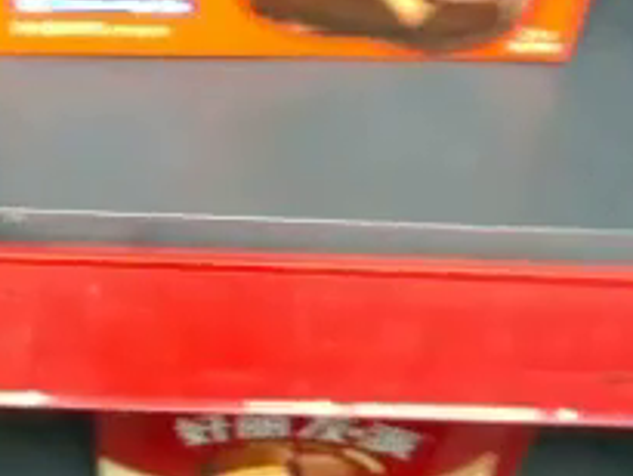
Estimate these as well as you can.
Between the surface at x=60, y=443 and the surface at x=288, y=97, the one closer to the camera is the surface at x=288, y=97.
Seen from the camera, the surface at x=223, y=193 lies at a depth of 23.8 cm.
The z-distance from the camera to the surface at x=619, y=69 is 29.8 cm.
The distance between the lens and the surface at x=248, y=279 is 23.7 cm.
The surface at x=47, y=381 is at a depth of 24.6 cm.
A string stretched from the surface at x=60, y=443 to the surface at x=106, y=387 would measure 39.9 cm.
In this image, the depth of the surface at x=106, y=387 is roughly 24.9 cm.
